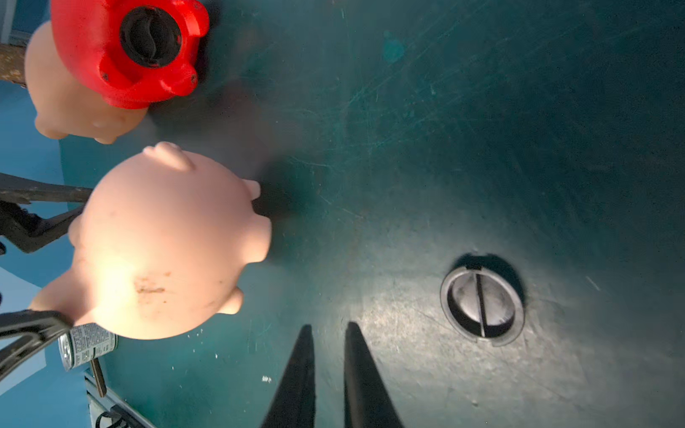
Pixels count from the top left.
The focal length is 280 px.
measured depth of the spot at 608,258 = 4.9 in
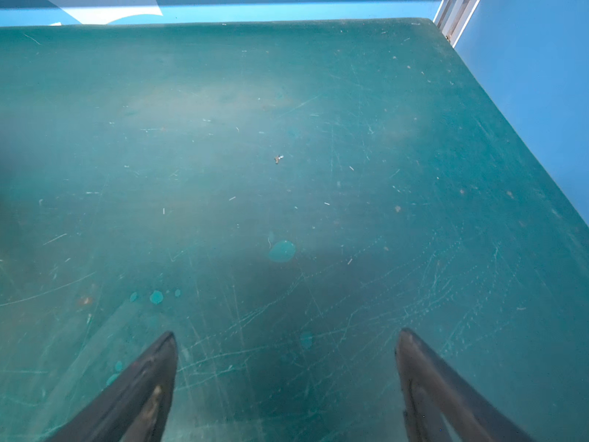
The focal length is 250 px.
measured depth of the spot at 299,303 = 6.6 in
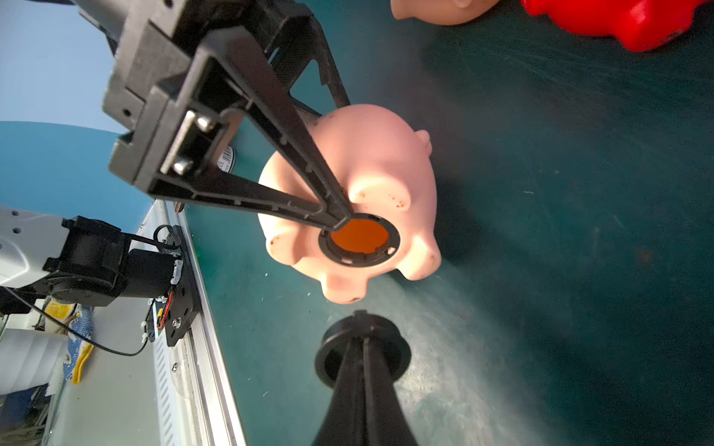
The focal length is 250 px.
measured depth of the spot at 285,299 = 10.0 in
